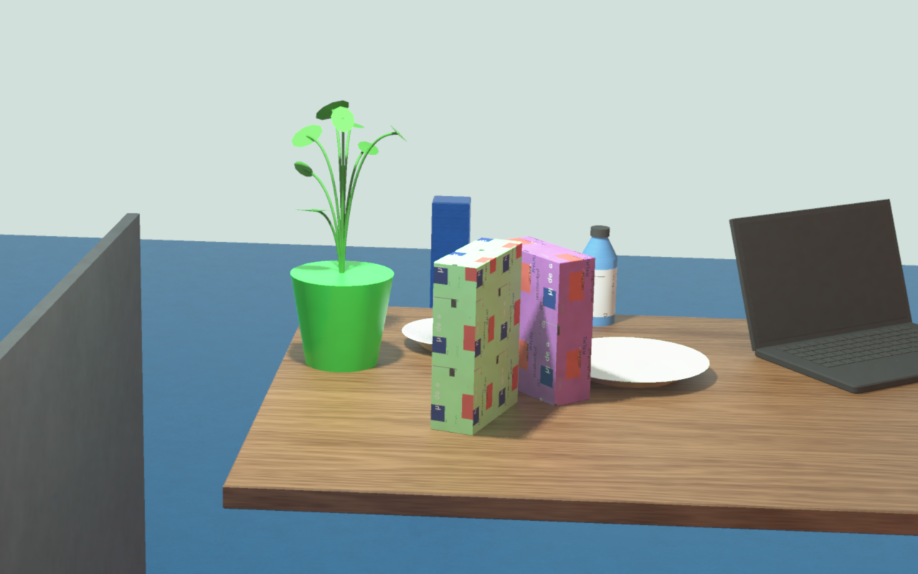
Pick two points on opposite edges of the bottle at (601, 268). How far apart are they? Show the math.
Real span: about 15.7 cm
Endpoints: (595, 225), (609, 324)
Span in the image = sqrt((609 - 595)^2 + (324 - 225)^2) = 100 px
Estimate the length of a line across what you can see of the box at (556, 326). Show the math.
Real span: about 22.1 cm
Endpoints: (548, 243), (564, 404)
Span in the image = sqrt((564 - 548)^2 + (404 - 243)^2) = 162 px
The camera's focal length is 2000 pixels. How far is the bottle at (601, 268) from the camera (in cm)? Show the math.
Distance = focal length * real span / span in the image = 2000 * 15.7 / 100 = 314.0 cm
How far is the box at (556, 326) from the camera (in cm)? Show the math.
Distance = focal length * real span / span in the image = 2000 * 22.1 / 162 = 272.8 cm
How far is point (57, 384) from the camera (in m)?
2.673
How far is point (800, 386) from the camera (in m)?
2.816
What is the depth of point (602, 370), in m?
2.854
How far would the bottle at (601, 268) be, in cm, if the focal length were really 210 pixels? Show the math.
Distance = focal length * real span / span in the image = 210 * 15.7 / 100 = 33.0 cm
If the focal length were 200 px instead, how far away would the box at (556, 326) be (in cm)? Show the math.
Distance = focal length * real span / span in the image = 200 * 22.1 / 162 = 27.3 cm
